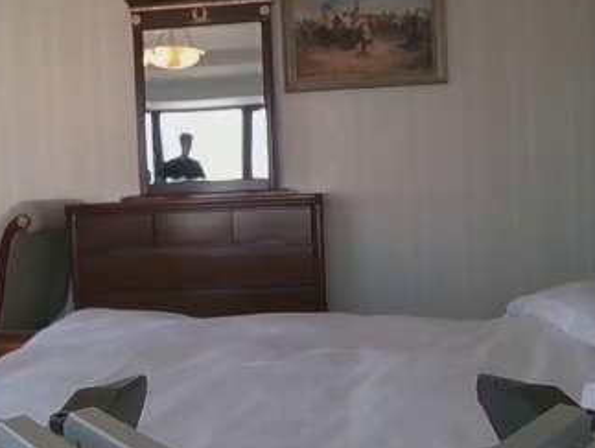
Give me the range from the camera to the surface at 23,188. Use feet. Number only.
11.9
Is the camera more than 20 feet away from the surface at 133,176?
nope
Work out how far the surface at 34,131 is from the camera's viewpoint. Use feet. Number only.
11.9
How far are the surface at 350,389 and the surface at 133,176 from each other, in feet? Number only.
9.1
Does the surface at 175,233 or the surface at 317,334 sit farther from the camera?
surface at 175,233
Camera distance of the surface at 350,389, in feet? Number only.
3.3
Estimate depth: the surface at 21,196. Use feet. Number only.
11.9
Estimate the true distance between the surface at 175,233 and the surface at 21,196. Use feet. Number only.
3.4
